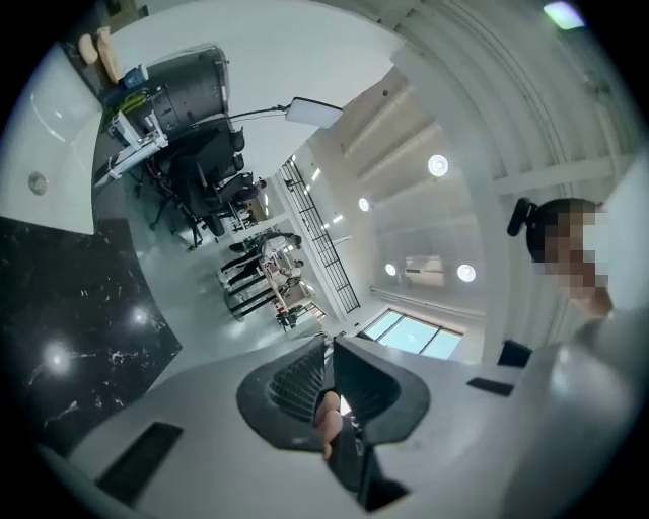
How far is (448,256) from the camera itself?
171.47 inches

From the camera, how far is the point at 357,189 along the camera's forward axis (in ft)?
20.791

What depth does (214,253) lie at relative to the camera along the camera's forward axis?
247.2cm

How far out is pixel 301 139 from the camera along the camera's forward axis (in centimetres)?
280.5

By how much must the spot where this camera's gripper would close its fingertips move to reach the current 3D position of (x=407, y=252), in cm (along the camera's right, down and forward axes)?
(327.9, -37.0, 574.1)

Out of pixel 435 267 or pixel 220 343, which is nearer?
pixel 220 343

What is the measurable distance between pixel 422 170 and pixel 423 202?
1.027 meters

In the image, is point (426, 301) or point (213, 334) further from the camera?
point (426, 301)

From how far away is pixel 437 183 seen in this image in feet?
12.363

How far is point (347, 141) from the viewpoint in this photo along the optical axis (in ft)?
17.717

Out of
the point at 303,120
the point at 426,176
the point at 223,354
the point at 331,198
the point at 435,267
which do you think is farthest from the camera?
the point at 331,198

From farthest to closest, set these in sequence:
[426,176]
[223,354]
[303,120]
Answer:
[426,176], [223,354], [303,120]

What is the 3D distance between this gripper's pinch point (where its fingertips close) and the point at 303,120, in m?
1.524

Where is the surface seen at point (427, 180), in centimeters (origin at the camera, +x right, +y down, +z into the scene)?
(317.3, -252.2, 400.9)

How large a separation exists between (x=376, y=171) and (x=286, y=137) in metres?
4.167

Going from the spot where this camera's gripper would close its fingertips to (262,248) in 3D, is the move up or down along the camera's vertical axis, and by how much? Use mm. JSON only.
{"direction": "up", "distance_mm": 230}

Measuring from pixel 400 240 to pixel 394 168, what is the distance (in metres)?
2.804

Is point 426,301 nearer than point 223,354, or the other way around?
point 223,354

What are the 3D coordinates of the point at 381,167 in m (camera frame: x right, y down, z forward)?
(2.070, -3.508, 5.079)

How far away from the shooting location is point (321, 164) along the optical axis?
19.481ft

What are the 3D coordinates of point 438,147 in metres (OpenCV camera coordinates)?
(3.209, -3.260, 3.216)

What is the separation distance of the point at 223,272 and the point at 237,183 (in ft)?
4.521

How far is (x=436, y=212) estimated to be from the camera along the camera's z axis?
13.760ft

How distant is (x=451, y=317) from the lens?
13.591 feet

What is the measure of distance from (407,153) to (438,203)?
1932mm

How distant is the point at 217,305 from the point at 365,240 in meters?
6.306

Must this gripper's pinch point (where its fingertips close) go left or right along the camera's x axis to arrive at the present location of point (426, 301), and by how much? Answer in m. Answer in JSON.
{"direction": "right", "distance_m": 3.659}
